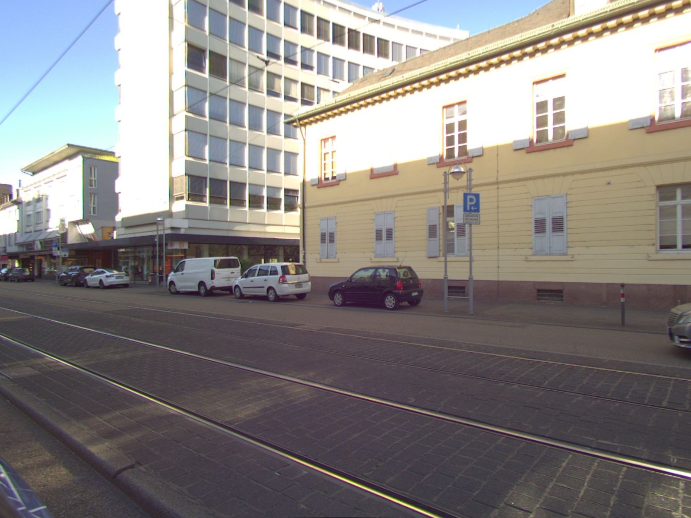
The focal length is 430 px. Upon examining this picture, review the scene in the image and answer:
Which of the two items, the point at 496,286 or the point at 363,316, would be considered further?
the point at 496,286

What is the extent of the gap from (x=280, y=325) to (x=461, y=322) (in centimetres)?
484

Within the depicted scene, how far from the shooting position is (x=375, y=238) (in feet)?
65.0

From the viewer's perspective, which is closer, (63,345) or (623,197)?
(63,345)

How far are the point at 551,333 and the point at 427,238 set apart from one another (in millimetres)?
8808

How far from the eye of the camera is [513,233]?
51.5 feet

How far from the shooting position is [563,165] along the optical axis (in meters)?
14.6

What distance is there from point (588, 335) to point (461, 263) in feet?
26.1

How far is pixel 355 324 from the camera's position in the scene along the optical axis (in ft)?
37.4

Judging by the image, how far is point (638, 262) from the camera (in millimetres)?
13241

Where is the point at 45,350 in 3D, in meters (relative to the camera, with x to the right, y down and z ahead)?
(-5.21, 1.55, 7.47)

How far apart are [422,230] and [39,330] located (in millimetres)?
13513

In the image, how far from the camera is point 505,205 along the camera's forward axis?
15.9 metres

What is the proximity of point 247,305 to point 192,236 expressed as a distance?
1639cm

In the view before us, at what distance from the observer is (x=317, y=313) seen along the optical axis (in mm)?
14590

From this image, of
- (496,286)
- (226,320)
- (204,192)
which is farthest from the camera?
(204,192)

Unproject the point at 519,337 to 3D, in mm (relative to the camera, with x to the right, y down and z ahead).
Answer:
(3676, 1615, 9117)

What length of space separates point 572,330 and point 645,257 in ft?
17.1

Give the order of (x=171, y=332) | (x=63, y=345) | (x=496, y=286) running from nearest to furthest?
(x=63, y=345) < (x=171, y=332) < (x=496, y=286)

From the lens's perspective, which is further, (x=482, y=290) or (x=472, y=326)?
(x=482, y=290)

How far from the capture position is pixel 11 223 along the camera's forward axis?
63.9m

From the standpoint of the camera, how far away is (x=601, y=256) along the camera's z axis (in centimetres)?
1388

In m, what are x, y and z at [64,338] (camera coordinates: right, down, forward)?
(-5.70, 1.57, 8.71)
